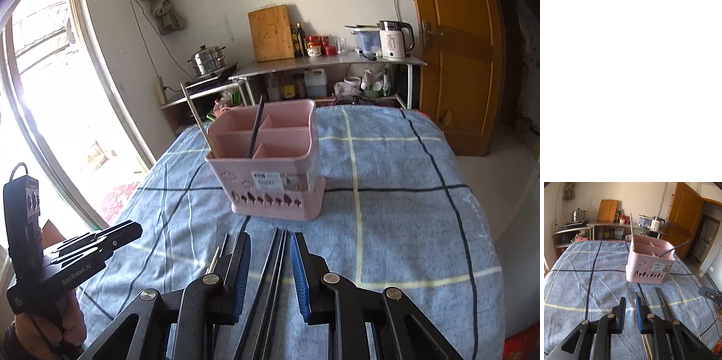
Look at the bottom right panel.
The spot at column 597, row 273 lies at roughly 28.6 centimetres from the camera.
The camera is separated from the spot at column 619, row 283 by 26.8 centimetres.
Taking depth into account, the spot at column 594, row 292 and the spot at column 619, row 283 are 8.4 centimetres apart.
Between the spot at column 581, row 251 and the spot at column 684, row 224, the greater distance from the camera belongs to the spot at column 684, row 224.
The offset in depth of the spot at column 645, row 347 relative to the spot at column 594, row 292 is -9.0 centimetres.
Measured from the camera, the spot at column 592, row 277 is 26.4 centimetres away.
